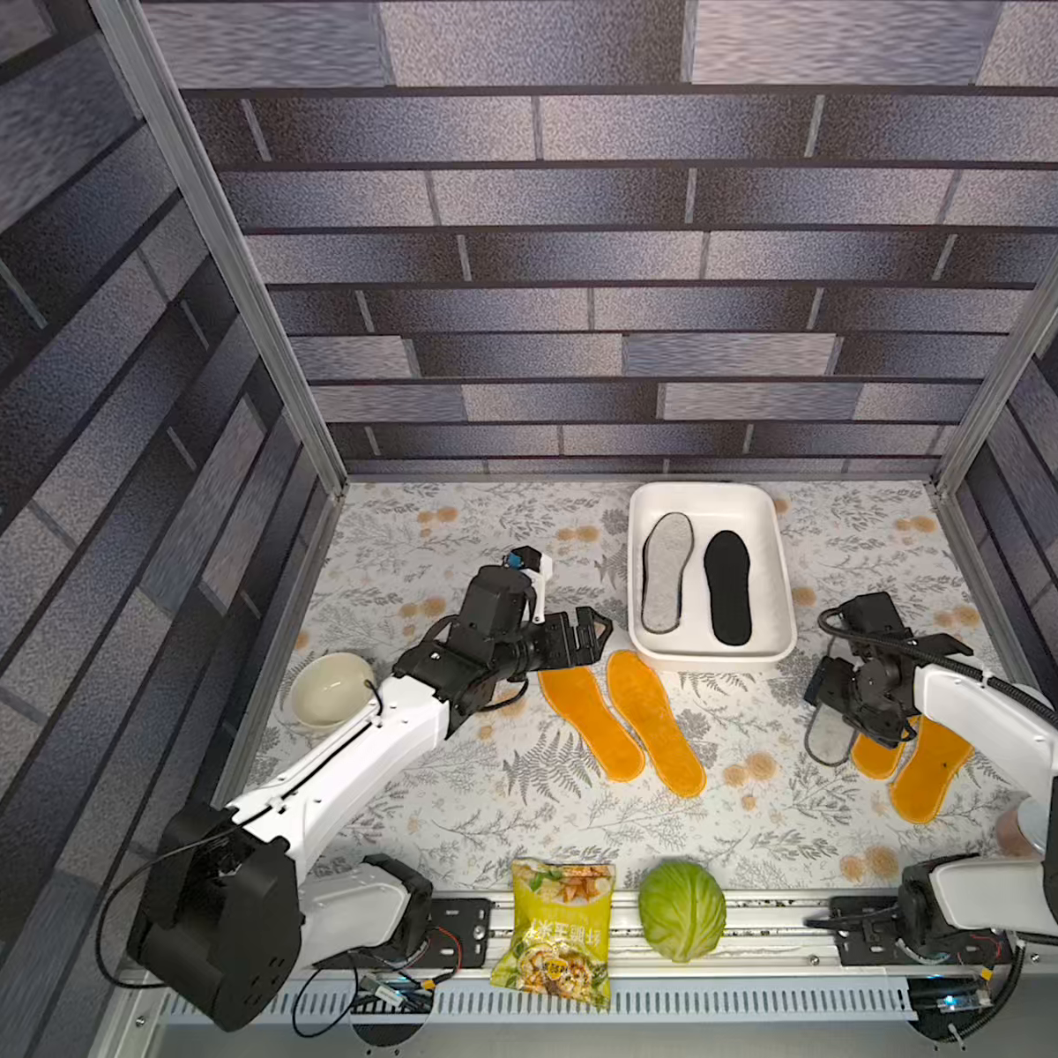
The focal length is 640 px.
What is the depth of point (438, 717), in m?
0.560
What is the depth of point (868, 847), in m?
0.822
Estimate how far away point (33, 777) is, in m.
0.617
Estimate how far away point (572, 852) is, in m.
0.815
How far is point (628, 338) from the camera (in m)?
1.056
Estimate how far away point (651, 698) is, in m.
0.943
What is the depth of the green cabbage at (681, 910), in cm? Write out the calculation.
Edges: (636, 910), (726, 910)
Physical size ≈ 10.1 cm
Size in pixels = 726 - 636 = 90 px
Depth = focal length * physical size / size in pixels = 640 * 10.1 / 90 = 71.8 cm
